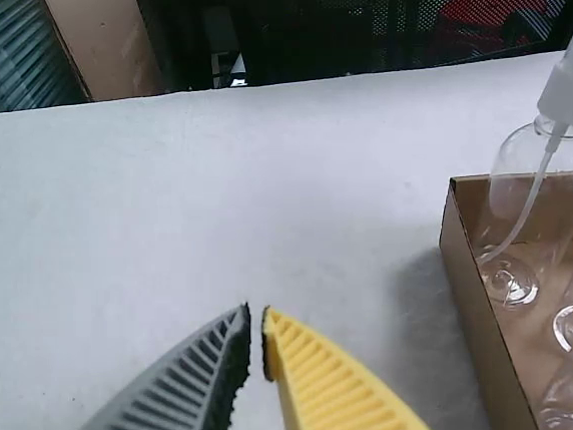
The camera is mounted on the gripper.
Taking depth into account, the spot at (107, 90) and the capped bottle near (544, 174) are 101.8 cm apart.
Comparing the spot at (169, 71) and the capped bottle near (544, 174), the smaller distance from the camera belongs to the capped bottle near (544, 174).
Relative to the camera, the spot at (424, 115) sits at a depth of 38.7 cm.
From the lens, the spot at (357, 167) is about 34.6 cm away.
